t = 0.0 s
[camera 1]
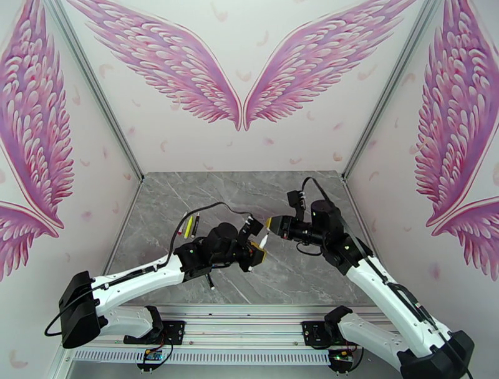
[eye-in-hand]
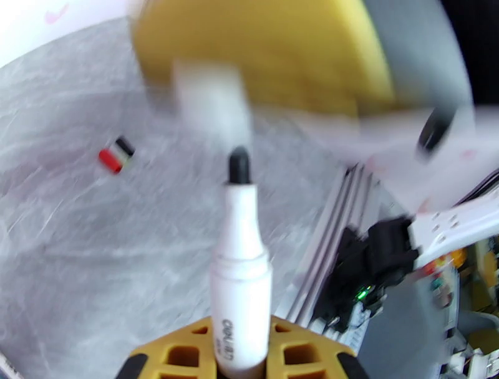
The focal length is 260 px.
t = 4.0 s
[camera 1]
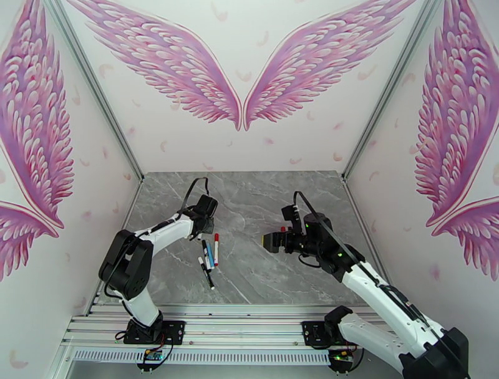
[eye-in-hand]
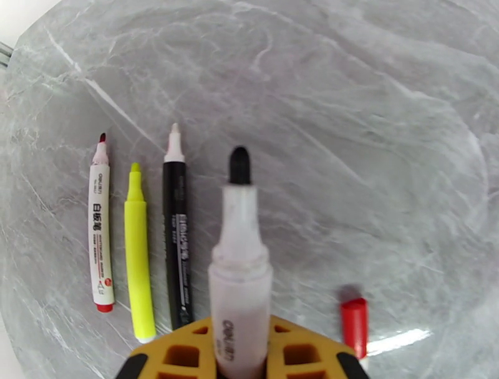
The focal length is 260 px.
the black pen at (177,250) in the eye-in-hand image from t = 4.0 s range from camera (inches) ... 5.8
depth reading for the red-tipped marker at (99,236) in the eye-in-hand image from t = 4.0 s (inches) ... 6.2
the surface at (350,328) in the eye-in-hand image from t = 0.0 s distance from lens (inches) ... 14.0
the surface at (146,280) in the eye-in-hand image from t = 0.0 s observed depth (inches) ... 10.9
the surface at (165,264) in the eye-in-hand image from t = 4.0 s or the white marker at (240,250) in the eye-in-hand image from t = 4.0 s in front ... white marker at (240,250) in the eye-in-hand image from t = 4.0 s
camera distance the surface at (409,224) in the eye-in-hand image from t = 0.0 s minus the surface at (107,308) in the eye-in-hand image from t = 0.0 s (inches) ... 2.1
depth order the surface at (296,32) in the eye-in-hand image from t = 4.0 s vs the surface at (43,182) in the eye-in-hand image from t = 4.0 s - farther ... surface at (43,182) in the eye-in-hand image from t = 4.0 s
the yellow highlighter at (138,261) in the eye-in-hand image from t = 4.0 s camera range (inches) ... 6.0
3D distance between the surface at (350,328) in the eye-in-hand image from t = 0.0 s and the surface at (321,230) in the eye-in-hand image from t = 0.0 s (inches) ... 7.1
